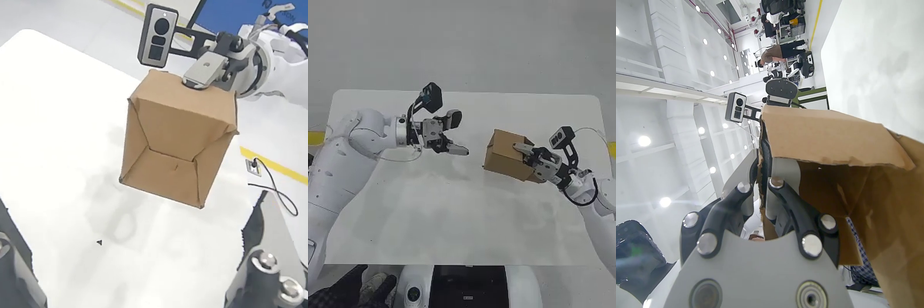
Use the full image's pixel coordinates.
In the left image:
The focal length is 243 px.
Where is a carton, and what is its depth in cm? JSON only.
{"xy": [178, 137], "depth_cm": 17.8}
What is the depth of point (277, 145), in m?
2.09
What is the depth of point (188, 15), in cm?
261.3
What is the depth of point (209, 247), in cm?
40.2
